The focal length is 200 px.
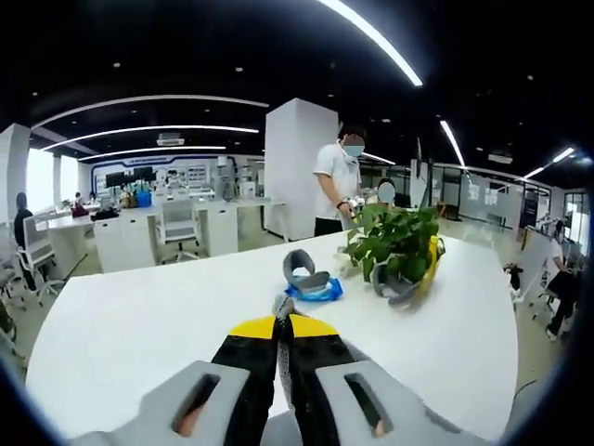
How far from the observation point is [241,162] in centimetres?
606.5

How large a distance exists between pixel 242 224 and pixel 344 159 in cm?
318.7

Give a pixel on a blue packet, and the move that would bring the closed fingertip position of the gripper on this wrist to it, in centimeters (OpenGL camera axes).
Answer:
(320, 295), offset (9.3, -15.3, -43.1)

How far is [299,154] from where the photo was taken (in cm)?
316.9

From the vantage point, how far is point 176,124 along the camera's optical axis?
12.935 feet

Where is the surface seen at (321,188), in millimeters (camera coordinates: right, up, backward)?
(249, 304, -1531)

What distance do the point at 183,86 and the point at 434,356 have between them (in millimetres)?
3998

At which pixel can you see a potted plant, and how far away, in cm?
(394, 243), 55.4 cm

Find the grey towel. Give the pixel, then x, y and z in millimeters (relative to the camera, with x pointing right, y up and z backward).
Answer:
(283, 303), at (-4, -49, -120)

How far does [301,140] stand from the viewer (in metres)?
3.159

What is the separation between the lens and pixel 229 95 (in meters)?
2.979

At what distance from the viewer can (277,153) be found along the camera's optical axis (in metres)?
3.562

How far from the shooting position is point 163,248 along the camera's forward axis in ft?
8.591

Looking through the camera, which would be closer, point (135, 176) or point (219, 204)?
point (219, 204)

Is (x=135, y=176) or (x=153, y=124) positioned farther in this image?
(x=135, y=176)

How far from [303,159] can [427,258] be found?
2.998 meters

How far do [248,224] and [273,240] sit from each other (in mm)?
1016

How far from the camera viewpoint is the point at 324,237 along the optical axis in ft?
4.057

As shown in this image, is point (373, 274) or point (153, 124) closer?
point (373, 274)

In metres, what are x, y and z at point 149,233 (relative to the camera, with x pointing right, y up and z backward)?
(-1.730, -0.089, -1.980)

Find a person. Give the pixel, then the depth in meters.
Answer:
(336, 181), 1.498 meters
